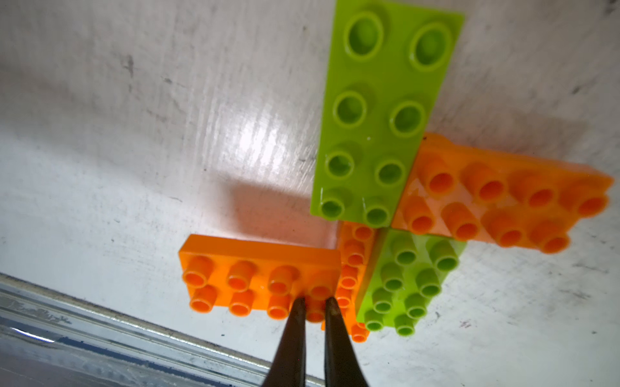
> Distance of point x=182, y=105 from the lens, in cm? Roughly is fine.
Close to 9 centimetres.
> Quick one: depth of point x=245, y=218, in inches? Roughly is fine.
That's 4 inches.
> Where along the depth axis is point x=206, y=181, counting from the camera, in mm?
Maybe 104 millimetres.
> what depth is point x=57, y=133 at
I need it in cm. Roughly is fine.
The camera is 9 centimetres from point x=57, y=133.
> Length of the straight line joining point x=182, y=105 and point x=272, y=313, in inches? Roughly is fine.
Roughly 4 inches in a straight line.
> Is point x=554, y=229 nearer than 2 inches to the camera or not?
nope
